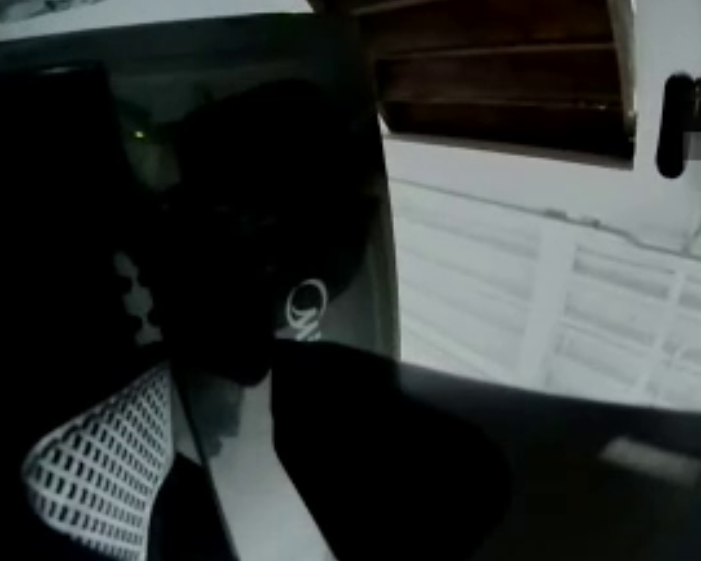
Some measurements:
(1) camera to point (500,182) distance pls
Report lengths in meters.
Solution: 1.792 meters
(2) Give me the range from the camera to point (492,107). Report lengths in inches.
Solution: 70.4 inches
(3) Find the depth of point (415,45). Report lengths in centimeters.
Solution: 156.8 centimeters
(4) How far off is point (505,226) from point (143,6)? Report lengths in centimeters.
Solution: 202.9 centimeters
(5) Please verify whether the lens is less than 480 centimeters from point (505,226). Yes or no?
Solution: yes
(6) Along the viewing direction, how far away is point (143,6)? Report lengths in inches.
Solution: 42.4 inches
